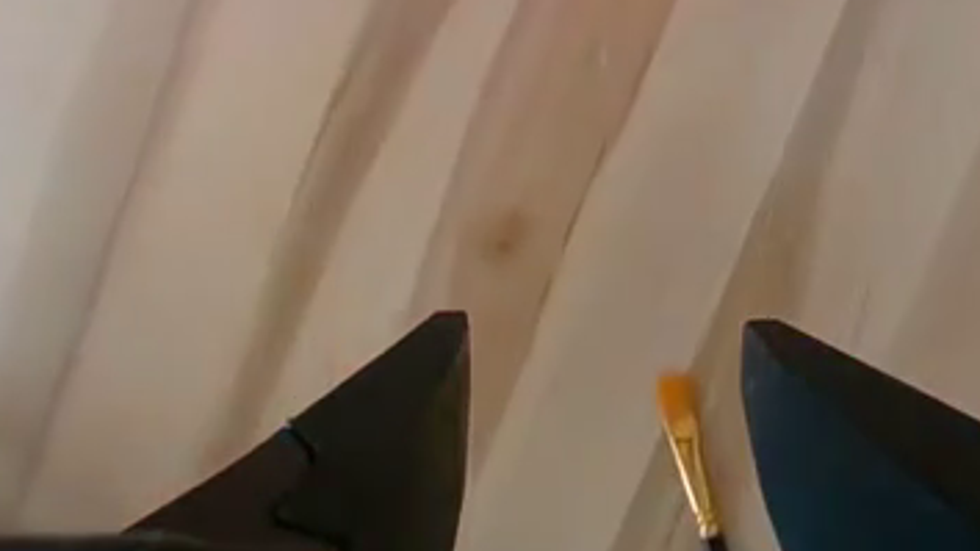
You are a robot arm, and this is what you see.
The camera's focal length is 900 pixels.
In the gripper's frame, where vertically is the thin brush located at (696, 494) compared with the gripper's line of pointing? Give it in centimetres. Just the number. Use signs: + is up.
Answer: -11
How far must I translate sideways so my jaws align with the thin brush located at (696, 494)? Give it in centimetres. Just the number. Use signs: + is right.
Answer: 4
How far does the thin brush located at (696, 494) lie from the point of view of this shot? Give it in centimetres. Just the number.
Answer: 26
